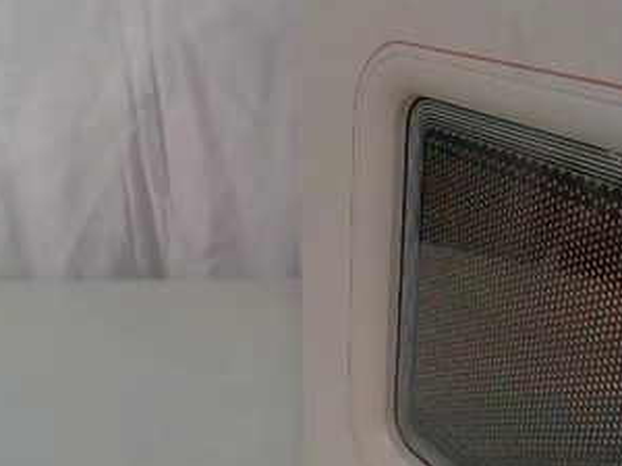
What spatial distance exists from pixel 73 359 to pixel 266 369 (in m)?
0.122

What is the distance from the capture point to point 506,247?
0.226 meters

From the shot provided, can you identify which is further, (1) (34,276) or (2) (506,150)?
(1) (34,276)

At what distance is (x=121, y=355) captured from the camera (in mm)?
530

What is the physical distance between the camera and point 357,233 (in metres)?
0.290

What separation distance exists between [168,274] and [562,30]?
1.827ft

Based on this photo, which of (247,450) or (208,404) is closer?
(247,450)

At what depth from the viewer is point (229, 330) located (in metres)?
0.559

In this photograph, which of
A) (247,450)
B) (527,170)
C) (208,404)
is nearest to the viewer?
(527,170)

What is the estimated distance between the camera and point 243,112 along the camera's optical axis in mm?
668

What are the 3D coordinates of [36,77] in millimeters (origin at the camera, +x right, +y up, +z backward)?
(-209, 118, -658)

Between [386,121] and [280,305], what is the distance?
1.148ft

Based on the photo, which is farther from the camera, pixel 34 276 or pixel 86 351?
pixel 34 276

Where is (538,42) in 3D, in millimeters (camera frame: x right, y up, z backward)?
(55, 46, -198)

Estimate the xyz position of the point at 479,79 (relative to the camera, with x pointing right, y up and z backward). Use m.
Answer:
(0.045, 0.041, -0.220)

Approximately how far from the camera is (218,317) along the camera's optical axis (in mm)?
577

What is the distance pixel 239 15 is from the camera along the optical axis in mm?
644

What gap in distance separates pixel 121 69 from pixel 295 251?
0.657 feet

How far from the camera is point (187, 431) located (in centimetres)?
44.5

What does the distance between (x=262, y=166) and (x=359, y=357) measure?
393 millimetres

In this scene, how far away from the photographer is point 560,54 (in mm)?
192

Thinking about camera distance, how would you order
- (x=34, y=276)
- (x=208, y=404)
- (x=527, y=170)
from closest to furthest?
(x=527, y=170) → (x=208, y=404) → (x=34, y=276)

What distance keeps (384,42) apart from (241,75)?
0.415 m
